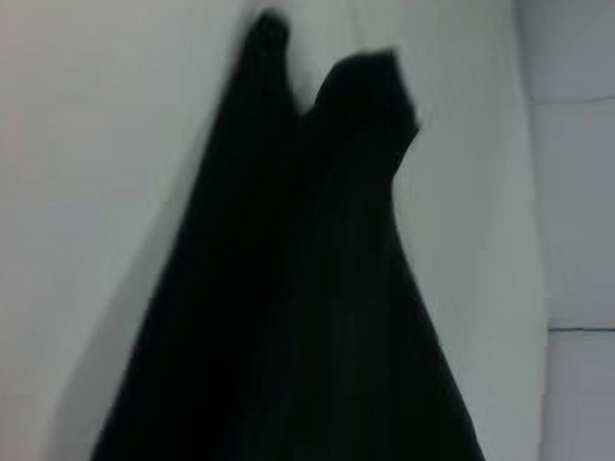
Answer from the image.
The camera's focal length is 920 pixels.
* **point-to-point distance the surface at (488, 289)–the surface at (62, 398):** 666 mm
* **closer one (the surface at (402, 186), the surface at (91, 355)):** The surface at (91, 355)
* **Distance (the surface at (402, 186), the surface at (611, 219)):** 771 mm
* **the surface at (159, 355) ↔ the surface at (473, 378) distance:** 538 mm
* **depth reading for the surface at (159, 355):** 237 mm
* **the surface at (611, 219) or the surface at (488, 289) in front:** The surface at (488, 289)
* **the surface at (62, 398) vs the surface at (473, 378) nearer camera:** The surface at (62, 398)
